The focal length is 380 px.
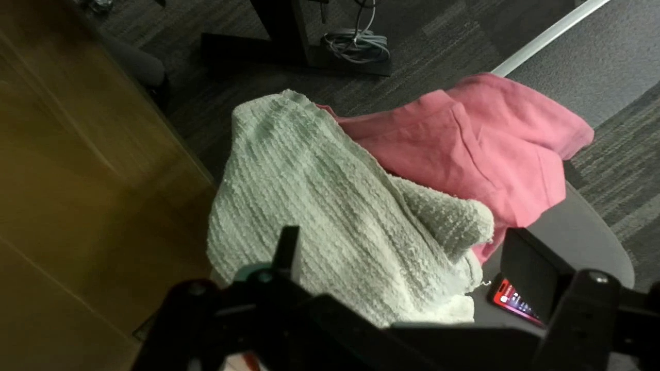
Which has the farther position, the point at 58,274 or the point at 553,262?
the point at 58,274

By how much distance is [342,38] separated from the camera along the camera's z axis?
2.352 ft

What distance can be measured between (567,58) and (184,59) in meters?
1.280

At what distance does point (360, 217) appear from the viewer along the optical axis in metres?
0.210

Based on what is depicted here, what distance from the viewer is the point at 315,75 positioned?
1.291m

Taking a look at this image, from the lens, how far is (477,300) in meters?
0.772

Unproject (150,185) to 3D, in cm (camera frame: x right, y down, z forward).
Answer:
(-28.5, -0.2, 59.6)

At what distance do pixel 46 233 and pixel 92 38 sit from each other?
342mm

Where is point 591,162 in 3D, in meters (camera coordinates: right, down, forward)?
(0.920, -0.087, 1.340)

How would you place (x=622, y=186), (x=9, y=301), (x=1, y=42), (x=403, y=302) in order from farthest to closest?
1. (x=622, y=186)
2. (x=1, y=42)
3. (x=9, y=301)
4. (x=403, y=302)

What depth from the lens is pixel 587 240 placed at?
30.13 inches

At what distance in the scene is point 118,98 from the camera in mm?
581

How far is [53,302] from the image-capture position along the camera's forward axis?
340mm

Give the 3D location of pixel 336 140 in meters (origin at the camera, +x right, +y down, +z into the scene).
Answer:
(0.003, -0.031, 0.248)

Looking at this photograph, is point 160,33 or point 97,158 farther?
point 160,33

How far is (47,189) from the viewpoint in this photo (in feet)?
1.429

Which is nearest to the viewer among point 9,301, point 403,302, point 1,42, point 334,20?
point 403,302

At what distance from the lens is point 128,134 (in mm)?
587

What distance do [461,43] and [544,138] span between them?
1.172m

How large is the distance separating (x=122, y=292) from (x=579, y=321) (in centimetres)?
41.1

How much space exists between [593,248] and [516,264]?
774mm

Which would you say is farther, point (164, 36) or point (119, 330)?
point (164, 36)

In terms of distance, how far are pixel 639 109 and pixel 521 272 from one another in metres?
1.564
